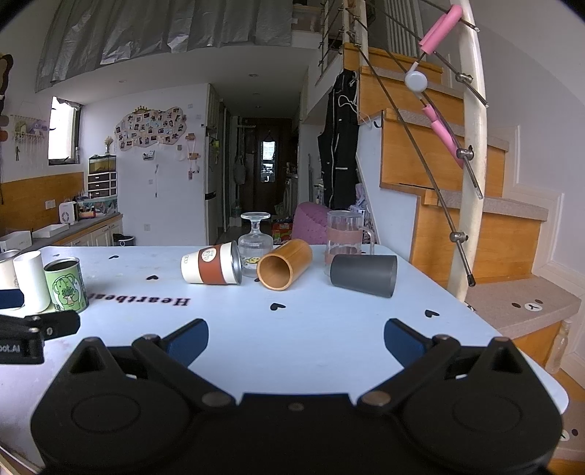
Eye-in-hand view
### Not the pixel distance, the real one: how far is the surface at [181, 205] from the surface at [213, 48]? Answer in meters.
1.69

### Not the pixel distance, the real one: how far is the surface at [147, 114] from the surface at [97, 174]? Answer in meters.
0.87

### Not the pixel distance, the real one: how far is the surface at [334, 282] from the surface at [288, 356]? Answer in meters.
0.21

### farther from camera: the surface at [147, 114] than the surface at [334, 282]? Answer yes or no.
yes

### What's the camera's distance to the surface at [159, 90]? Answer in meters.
2.31

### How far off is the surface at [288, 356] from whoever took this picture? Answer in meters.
0.30

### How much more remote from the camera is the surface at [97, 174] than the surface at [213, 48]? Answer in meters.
0.80

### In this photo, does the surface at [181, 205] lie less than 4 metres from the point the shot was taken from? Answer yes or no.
yes

